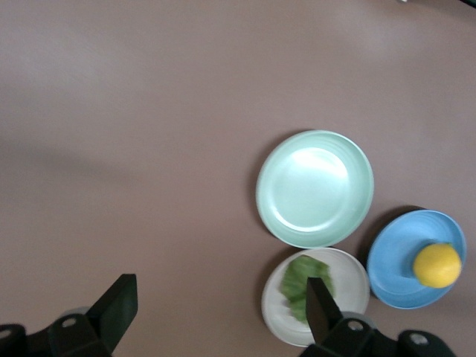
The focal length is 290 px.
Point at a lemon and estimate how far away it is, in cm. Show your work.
Pixel: (436, 265)
Opposite edges: (437, 244), (437, 288)
Size in the image = 288 − 244 = 44 px
Physical size ≈ 7.6 cm
Distance = focal length × physical size / size in the image = 290 × 7.6 / 44 = 50.1 cm
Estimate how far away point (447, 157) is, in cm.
52.1
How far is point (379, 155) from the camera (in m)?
0.501
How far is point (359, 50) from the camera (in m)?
0.461
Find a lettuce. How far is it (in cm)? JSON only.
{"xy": [300, 276], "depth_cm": 49.9}
